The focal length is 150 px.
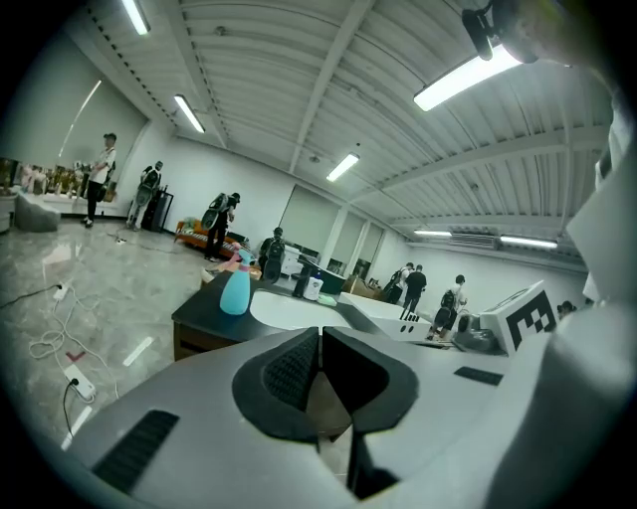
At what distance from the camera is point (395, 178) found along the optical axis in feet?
8.423

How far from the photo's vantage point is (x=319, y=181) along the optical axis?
12.905 feet

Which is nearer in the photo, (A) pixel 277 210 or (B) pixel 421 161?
(B) pixel 421 161

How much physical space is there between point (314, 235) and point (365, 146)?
9.145 ft

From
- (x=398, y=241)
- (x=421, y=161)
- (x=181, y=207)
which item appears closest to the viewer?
(x=421, y=161)

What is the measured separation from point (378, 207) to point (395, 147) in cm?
256.0

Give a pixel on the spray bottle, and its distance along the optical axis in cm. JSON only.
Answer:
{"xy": [235, 287], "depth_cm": 38.9}

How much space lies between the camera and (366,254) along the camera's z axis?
502.4cm

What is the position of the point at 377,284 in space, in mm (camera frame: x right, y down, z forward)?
(2043, 1066, 5019)

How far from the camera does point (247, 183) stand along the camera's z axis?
3.590m

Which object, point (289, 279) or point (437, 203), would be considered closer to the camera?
point (437, 203)

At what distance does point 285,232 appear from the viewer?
4156 millimetres

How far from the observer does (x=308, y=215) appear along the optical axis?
4305 millimetres

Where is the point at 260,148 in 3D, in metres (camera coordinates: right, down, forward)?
(-1.493, -2.687, 3.201)

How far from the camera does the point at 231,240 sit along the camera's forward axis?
341.0 cm

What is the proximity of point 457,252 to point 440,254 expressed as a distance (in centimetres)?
58.8

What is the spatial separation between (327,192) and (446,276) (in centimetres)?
458.7

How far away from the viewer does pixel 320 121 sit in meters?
1.877
